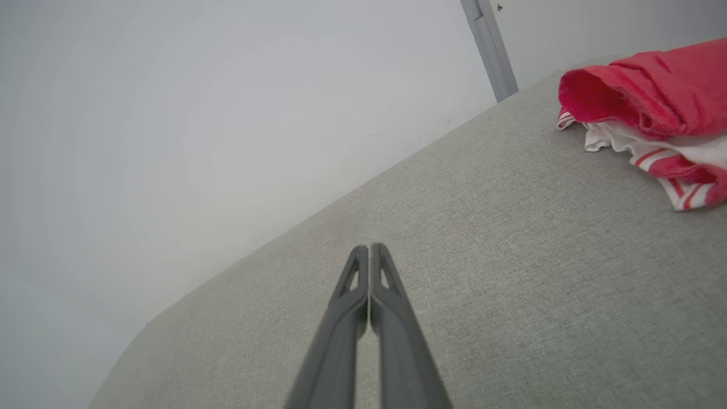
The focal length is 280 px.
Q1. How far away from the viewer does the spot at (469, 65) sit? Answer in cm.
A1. 55.9 centimeters

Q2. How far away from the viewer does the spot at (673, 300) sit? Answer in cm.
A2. 13.8 centimeters

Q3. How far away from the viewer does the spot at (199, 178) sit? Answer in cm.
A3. 61.9 centimeters

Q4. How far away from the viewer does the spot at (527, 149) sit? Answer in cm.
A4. 28.9 centimeters

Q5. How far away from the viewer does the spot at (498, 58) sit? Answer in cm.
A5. 56.5 centimeters

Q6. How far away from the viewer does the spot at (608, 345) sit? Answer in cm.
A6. 14.4 centimeters

